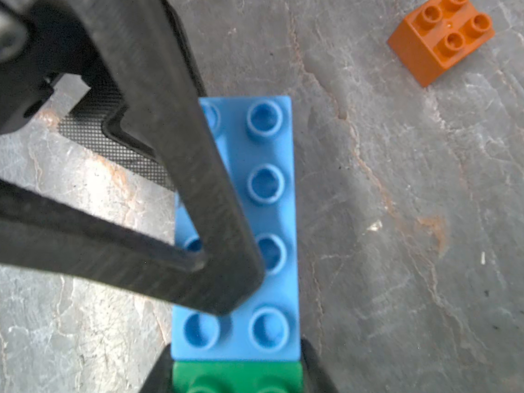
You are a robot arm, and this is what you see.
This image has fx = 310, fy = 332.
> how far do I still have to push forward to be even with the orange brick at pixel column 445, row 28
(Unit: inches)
4.1
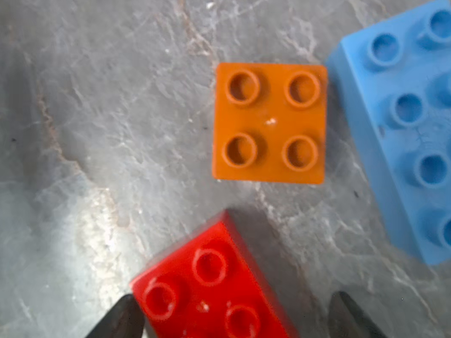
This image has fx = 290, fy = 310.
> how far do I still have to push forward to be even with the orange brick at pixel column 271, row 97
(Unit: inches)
0.6
